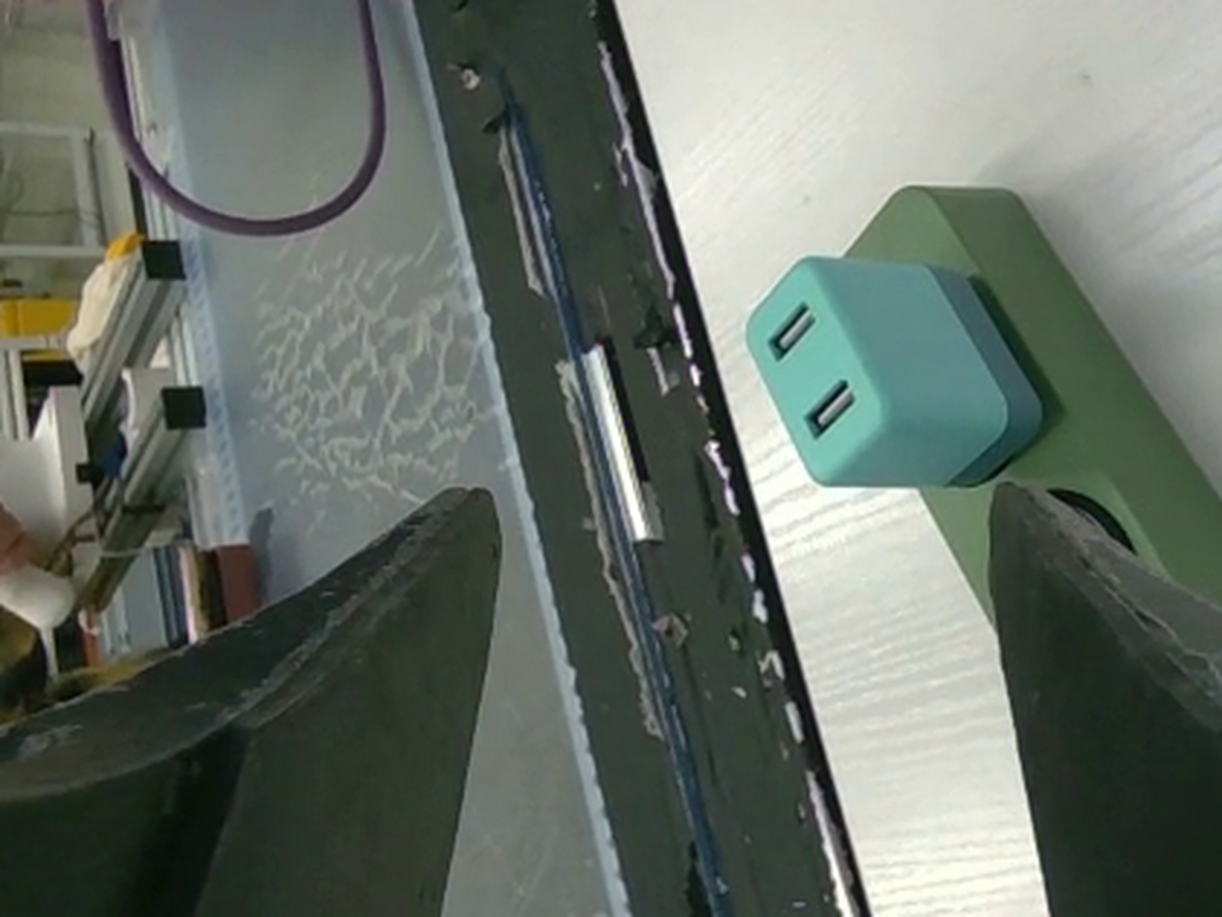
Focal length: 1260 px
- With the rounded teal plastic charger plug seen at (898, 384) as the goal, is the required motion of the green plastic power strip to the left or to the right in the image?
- left
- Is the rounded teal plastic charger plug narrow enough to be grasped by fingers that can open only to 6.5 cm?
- yes
